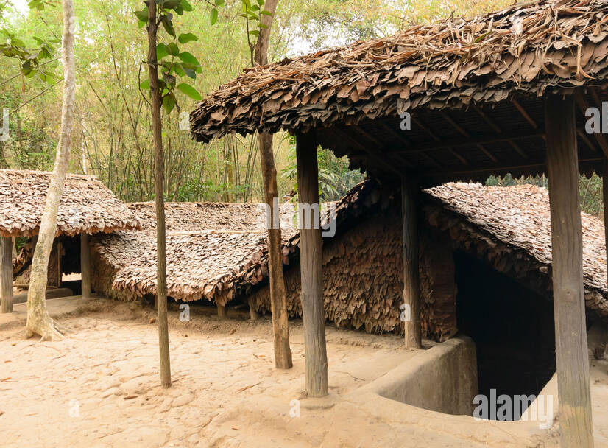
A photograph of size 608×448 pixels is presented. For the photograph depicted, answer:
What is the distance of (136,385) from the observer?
4.34 metres

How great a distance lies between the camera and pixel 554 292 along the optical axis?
2624 millimetres

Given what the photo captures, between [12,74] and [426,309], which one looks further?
[12,74]

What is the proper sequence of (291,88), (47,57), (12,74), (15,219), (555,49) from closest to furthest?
(555,49), (291,88), (47,57), (15,219), (12,74)

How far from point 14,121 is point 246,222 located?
23.7ft

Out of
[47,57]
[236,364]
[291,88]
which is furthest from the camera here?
[236,364]

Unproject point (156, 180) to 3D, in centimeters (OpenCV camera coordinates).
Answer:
(-128, -37, 402)

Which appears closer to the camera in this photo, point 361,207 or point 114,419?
point 114,419

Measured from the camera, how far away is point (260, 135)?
171 inches

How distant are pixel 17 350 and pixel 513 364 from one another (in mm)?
7039

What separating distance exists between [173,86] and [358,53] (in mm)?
1776

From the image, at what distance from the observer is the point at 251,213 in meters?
11.2

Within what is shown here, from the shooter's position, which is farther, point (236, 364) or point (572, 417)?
point (236, 364)

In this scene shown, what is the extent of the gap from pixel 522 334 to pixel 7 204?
8.45 meters

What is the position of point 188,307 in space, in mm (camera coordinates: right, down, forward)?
(-1803, 1311, 7143)

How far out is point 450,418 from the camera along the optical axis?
3155 mm

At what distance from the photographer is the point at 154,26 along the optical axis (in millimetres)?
3923

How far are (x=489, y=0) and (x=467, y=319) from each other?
612 cm

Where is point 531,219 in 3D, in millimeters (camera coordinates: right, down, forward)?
(2969, -41, 6137)

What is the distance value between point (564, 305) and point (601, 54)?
53.1 inches

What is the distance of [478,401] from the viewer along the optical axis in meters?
5.62

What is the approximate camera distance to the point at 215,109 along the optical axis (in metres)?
3.50

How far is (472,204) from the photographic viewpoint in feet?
18.3
